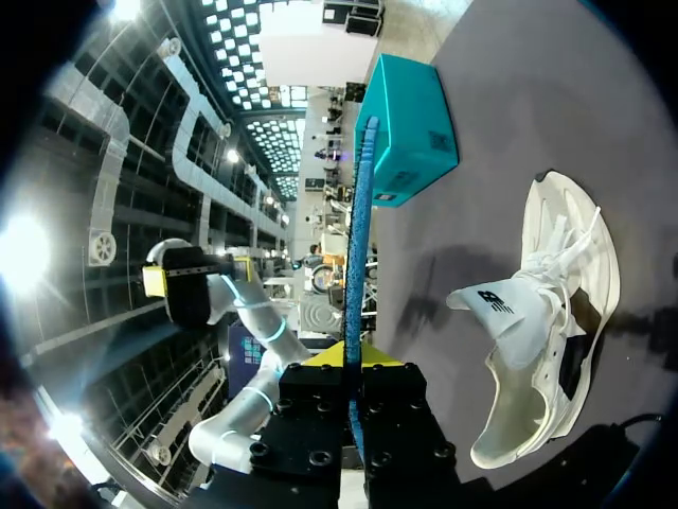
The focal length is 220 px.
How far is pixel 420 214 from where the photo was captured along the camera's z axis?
54.0 centimetres

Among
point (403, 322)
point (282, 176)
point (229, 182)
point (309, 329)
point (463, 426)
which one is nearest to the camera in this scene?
point (463, 426)

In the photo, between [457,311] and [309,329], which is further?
[309,329]

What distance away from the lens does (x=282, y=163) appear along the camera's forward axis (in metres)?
7.223

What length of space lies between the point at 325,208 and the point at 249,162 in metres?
3.657

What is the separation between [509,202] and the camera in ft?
0.820

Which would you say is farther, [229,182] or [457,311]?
[229,182]

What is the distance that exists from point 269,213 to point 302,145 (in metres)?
2.686

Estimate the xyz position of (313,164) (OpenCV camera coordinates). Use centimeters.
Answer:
(-130.5, -307.0, 661.6)

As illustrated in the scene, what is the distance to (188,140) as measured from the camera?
386.6cm

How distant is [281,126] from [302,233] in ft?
12.340

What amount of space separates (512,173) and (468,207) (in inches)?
4.56

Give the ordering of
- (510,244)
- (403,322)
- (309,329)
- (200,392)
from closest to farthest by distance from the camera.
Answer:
1. (510,244)
2. (403,322)
3. (309,329)
4. (200,392)

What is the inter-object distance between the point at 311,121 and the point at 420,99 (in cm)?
704.8

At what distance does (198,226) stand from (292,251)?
3.175 meters

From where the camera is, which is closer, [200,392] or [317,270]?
[317,270]

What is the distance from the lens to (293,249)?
23.035 feet

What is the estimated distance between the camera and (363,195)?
8.5 centimetres

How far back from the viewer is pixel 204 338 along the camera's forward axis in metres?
5.688

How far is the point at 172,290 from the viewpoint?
21.4 cm

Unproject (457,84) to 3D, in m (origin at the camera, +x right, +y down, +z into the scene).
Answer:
(0.209, -0.356, 0.308)

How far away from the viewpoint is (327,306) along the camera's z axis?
3123mm

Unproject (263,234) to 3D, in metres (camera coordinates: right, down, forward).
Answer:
(-3.228, -0.920, 7.474)
